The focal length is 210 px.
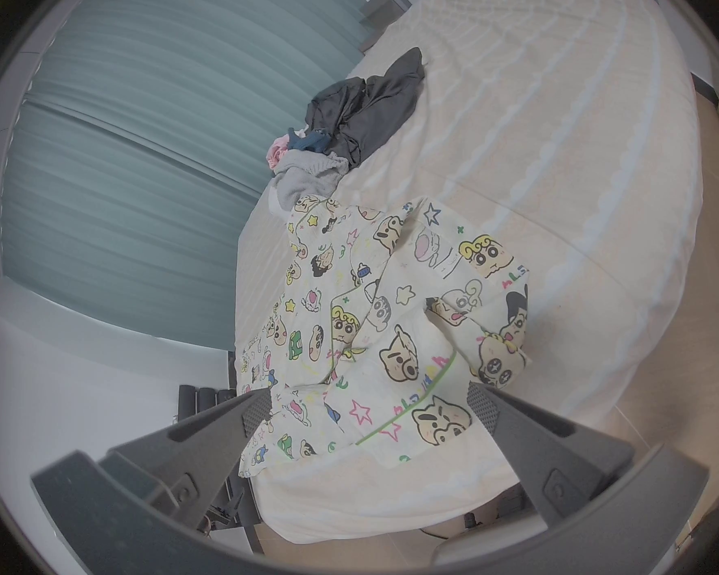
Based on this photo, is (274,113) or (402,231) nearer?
(402,231)

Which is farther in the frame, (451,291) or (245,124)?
(245,124)

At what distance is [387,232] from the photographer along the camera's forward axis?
0.234 meters

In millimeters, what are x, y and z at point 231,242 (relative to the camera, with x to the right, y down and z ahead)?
(-1023, -356, 1507)

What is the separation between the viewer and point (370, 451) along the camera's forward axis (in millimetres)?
173

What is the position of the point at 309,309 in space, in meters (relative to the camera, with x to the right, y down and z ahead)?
(-0.082, 0.036, 0.338)

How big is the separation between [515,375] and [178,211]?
1862mm

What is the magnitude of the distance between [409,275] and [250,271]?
70.8 cm

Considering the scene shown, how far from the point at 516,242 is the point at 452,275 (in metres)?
0.066

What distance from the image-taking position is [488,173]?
0.615 ft

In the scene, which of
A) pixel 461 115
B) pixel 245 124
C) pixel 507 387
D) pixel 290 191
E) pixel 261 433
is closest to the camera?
pixel 507 387

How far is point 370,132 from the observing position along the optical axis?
0.364 m

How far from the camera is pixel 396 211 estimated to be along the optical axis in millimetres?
229

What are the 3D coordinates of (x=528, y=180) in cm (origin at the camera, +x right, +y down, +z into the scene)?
(16.2, -10.3, 15.4)

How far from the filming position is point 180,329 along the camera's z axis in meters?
1.619

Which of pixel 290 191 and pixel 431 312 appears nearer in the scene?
pixel 431 312

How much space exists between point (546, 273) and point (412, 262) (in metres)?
0.132

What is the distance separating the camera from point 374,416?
0.178 m

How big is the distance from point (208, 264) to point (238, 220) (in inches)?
18.19

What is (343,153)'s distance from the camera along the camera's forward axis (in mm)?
403

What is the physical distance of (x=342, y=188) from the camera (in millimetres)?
408

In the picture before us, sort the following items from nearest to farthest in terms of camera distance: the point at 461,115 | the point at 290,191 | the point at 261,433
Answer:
the point at 461,115 < the point at 261,433 < the point at 290,191

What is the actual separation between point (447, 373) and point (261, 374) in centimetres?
42.8
